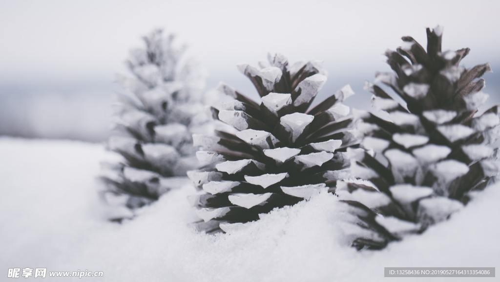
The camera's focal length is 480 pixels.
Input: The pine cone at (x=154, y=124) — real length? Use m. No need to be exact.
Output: About 0.08m
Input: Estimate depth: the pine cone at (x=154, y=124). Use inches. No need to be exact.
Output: About 9in
